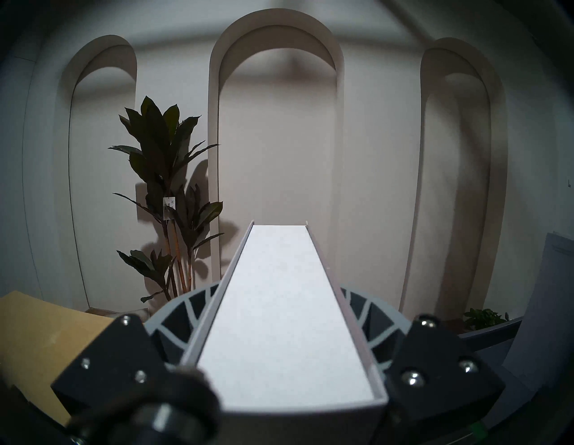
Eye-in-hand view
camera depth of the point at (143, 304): 1.67 metres
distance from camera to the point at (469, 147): 1.43 metres
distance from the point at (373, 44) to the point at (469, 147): 1.05 metres
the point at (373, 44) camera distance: 1.15 metres
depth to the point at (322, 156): 1.46 metres
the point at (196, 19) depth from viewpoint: 1.12 metres
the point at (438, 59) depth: 1.32 metres
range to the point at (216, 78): 1.32 metres
